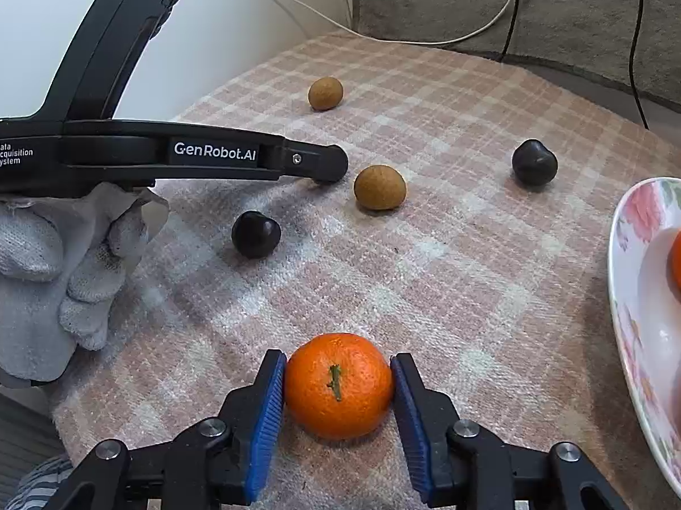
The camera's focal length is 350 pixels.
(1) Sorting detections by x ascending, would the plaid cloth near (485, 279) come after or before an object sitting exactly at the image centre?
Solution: after
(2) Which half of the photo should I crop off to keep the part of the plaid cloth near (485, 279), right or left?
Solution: left
